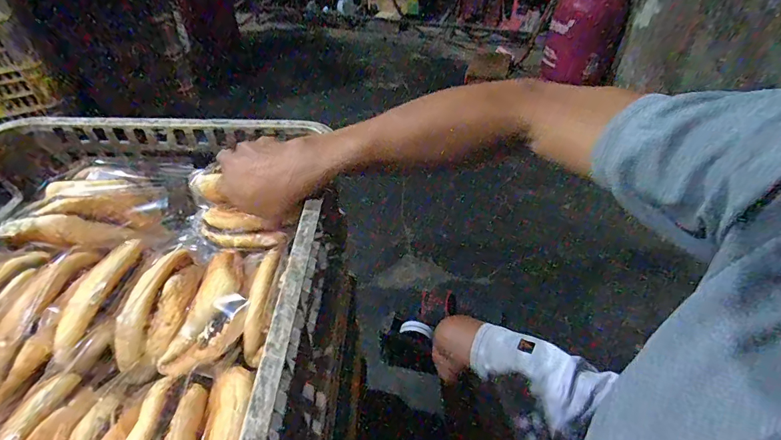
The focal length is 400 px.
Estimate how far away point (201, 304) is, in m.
0.35
